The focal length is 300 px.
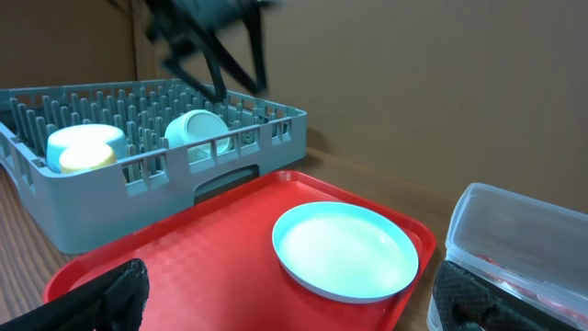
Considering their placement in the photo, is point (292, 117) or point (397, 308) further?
point (292, 117)

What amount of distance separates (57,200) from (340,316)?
1.078 feet

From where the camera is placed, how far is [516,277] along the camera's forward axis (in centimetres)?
23.1

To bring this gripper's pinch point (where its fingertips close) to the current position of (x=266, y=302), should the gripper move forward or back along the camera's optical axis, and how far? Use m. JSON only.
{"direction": "forward", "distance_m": 0.216}

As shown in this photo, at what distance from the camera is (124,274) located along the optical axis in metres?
0.082

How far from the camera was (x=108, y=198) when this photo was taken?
35.5 cm

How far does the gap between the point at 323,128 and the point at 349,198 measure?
0.252 m

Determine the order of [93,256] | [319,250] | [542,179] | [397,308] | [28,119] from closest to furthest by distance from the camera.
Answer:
[397,308] < [93,256] < [319,250] < [542,179] < [28,119]

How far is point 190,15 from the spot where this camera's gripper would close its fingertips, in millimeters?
206

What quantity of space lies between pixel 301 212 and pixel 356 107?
31.0 cm

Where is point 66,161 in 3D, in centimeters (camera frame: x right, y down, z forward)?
(-26.1, -0.4, 34.3)

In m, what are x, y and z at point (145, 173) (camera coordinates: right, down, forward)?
(-0.190, 0.011, 0.388)

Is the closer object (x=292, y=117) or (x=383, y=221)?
(x=383, y=221)

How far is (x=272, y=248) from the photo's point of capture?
38.8 cm

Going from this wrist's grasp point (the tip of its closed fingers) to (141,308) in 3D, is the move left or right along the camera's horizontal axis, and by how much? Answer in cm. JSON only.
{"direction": "left", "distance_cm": 4.6}

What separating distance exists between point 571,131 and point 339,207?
0.370 m

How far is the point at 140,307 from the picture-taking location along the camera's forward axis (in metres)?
0.091

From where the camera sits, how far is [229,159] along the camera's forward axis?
1.653 feet

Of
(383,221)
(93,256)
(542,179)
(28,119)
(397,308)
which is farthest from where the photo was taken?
(28,119)

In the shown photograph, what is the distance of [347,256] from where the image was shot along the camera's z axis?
15.10 inches

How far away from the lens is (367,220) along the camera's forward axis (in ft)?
1.462

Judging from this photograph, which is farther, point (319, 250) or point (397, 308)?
point (319, 250)

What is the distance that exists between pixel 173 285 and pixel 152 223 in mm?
122

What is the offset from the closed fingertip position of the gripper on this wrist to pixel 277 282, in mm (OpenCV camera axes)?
(-15, 99, 242)

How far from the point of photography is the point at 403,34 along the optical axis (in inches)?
21.67

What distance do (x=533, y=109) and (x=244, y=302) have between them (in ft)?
1.690

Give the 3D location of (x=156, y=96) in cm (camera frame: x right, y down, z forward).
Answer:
(-36.1, -18.4, 79.6)
